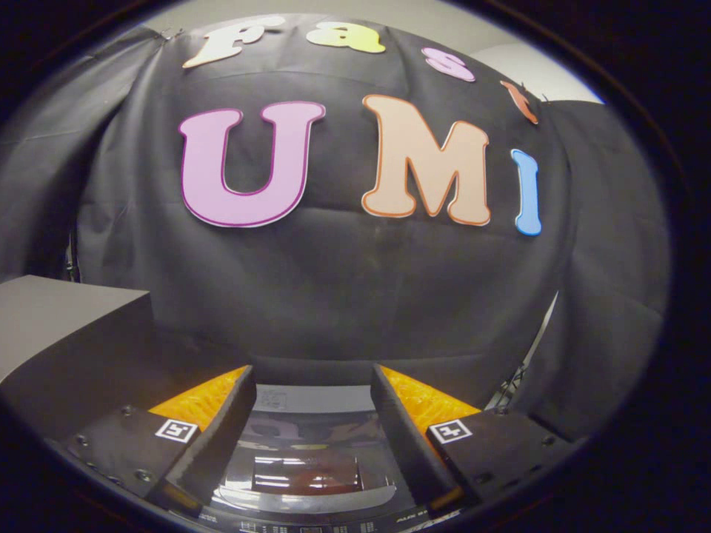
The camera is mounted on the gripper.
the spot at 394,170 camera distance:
41 centimetres
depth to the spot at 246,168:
38 centimetres
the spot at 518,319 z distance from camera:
61 centimetres
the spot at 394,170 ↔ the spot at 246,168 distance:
27 centimetres
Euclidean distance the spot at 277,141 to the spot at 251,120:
9 centimetres
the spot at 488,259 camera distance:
53 centimetres
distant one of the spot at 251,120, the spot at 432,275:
The spot at 432,275
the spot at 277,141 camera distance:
37 centimetres
